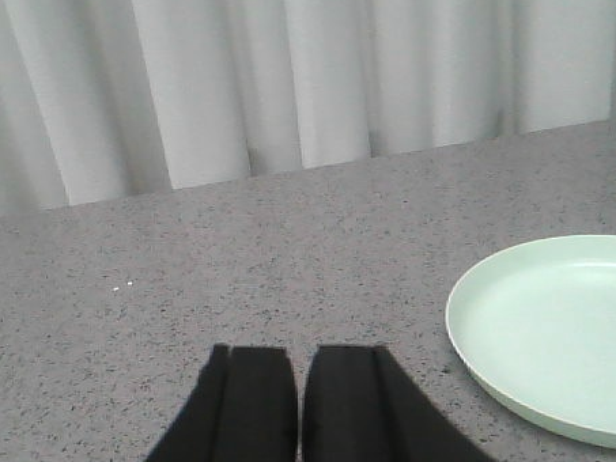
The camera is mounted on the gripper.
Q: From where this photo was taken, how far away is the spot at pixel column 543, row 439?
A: Depth: 33.2 centimetres.
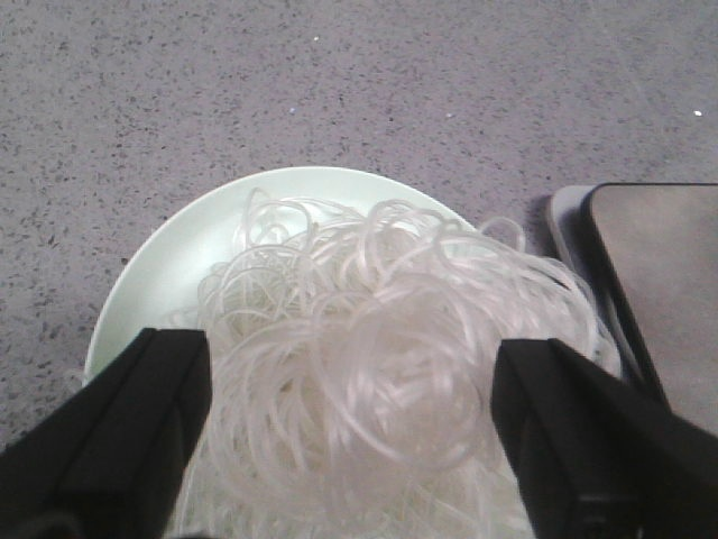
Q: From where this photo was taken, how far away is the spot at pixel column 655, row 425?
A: Depth: 7.6 centimetres.
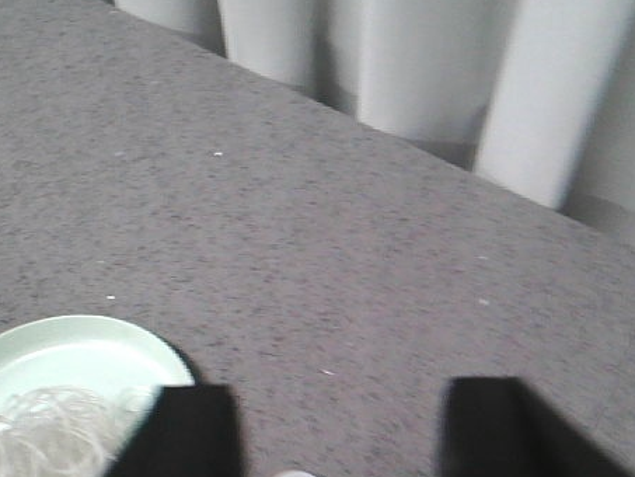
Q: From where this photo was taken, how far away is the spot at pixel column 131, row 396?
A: Depth: 43.5 centimetres.
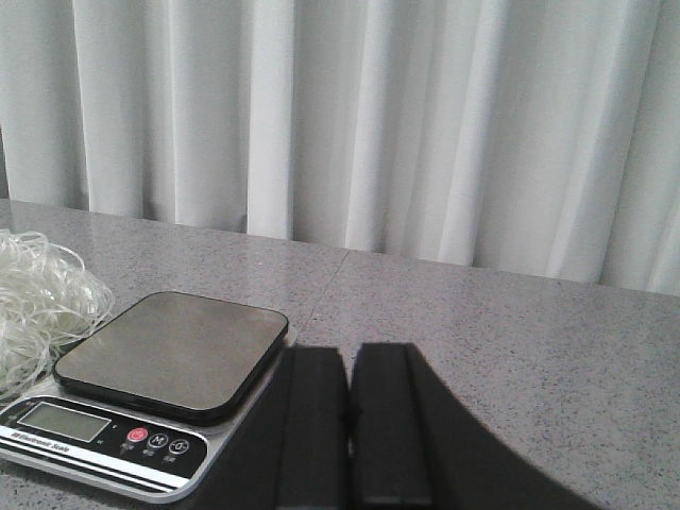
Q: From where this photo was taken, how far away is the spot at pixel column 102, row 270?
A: Depth: 60.7 centimetres.
